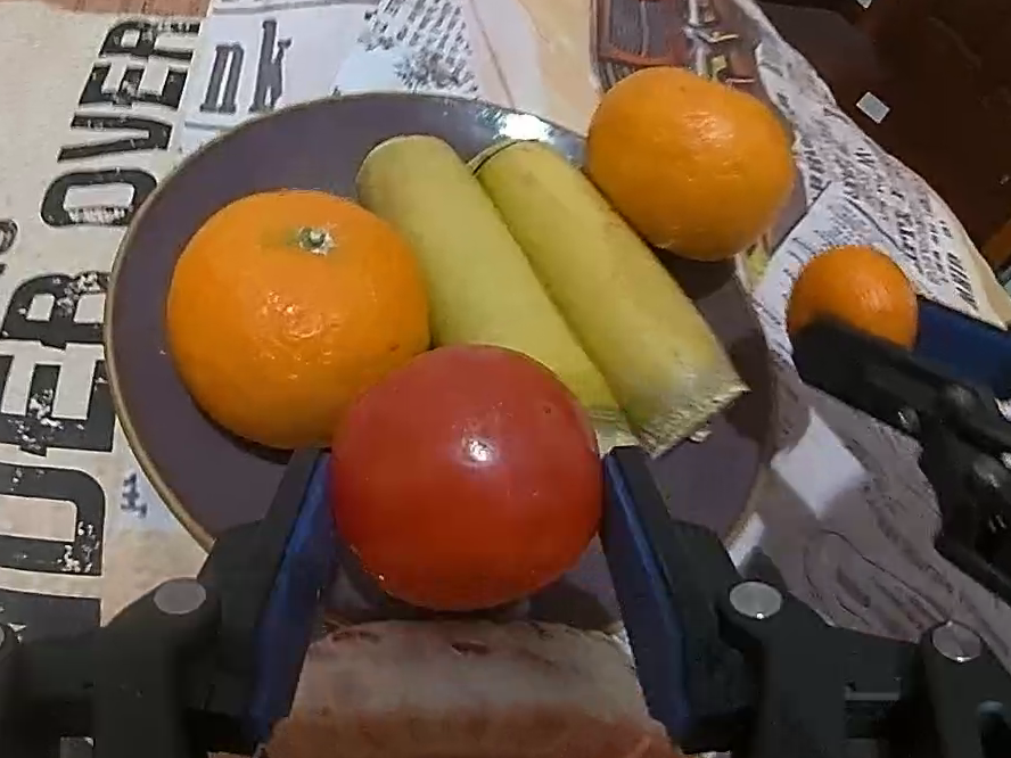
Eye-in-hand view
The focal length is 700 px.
(1) Okay, the dark round plate versus the red tomato: which one's closer to the camera? Answer in a sentence.
Solution: I'd say the red tomato.
(2) Tell me if the red tomato would slide into a 8.9cm opening without touching the sides.
Solution: Yes.
